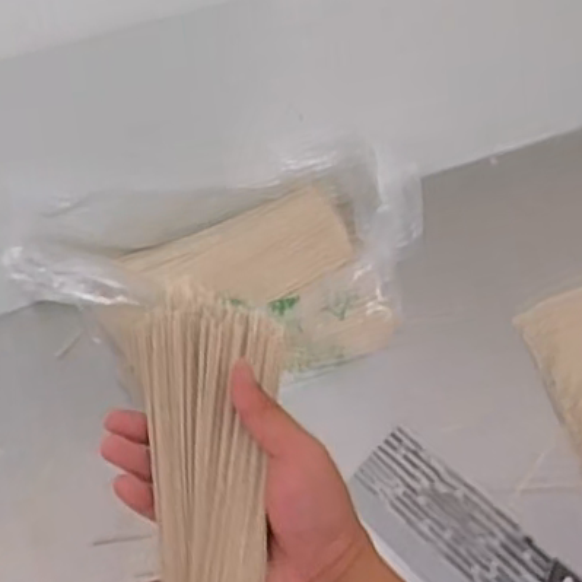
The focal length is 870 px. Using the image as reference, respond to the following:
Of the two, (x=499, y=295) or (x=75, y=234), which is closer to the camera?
(x=75, y=234)

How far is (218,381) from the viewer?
0.500m

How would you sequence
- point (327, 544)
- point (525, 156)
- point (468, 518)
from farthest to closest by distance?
point (525, 156) > point (468, 518) > point (327, 544)

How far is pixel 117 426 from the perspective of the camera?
1.654 feet

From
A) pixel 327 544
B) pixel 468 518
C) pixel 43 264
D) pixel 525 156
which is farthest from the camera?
pixel 525 156

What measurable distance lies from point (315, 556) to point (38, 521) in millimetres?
436

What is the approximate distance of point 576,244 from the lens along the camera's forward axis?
104.4 centimetres

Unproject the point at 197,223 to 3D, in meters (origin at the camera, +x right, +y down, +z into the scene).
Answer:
(-0.095, -0.067, 0.892)

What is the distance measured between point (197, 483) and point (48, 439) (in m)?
0.399

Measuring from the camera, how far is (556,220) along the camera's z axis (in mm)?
1055

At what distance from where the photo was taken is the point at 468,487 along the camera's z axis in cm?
80.8

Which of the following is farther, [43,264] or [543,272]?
[543,272]

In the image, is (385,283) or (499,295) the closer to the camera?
(385,283)

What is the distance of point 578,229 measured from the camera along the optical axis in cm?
104.2

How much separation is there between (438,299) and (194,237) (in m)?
0.376

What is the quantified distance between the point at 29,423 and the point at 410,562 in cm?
38.3

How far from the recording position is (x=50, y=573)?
0.788 meters

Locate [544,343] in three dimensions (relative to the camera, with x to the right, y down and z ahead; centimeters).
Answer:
(25.0, 5.3, 86.0)

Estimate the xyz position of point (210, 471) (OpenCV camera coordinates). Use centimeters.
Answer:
(-4.5, 10.1, 48.1)

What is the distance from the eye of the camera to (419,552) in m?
0.780

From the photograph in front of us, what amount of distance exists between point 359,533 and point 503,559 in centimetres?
36.0

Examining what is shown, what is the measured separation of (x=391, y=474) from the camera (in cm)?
81.5

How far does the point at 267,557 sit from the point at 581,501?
454 millimetres
